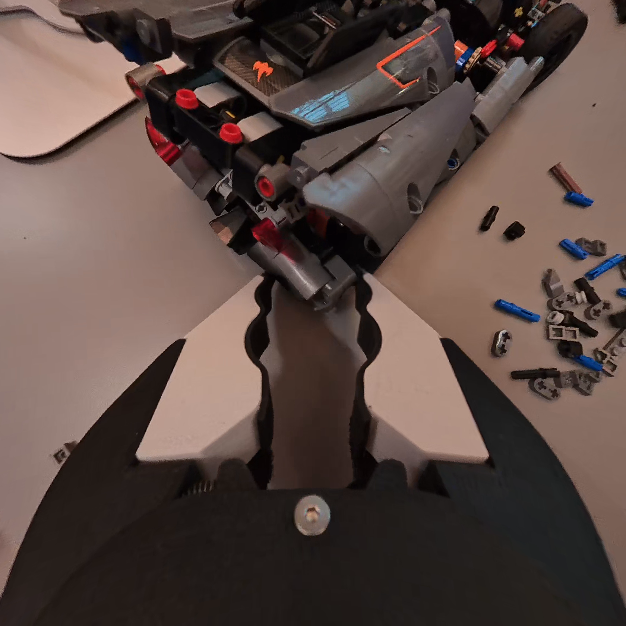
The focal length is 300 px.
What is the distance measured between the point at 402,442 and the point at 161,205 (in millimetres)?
176

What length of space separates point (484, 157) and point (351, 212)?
162mm

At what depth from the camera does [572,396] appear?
0.17 meters

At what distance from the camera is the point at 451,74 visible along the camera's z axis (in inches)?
4.57

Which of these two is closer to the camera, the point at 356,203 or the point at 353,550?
the point at 353,550

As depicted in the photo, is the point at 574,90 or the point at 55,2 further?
the point at 574,90

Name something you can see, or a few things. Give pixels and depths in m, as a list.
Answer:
- desk [73, 258]: 0.164 m
- car model [324, 111]: 0.087 m

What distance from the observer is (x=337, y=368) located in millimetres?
162

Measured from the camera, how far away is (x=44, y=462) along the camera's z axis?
14.7 centimetres

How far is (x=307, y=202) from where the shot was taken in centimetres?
8.8

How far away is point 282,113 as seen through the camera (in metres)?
0.09

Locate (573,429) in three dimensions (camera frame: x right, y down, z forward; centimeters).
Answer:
(14.1, 6.3, 16.3)

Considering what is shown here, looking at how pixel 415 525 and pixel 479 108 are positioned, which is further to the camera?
pixel 479 108

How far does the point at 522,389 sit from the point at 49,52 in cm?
34.1

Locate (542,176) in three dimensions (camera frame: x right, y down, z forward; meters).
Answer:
(0.147, -0.087, 0.189)

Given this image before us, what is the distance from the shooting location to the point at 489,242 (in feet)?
0.59

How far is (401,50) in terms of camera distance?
102mm

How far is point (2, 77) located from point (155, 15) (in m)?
0.18
